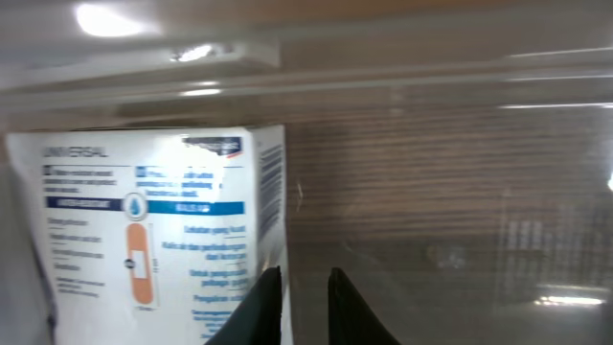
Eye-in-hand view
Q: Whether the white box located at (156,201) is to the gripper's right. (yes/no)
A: No.
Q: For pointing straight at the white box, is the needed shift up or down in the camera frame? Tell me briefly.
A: Camera frame says up.
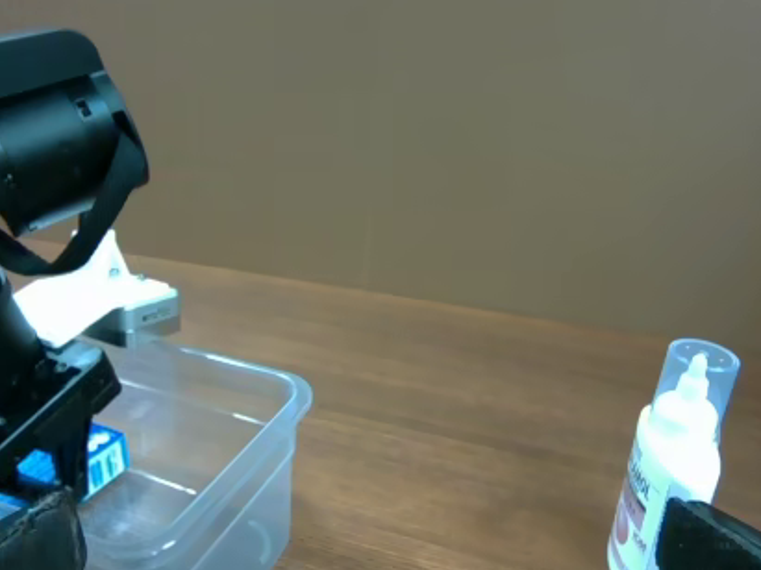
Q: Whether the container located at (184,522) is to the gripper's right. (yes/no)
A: No.
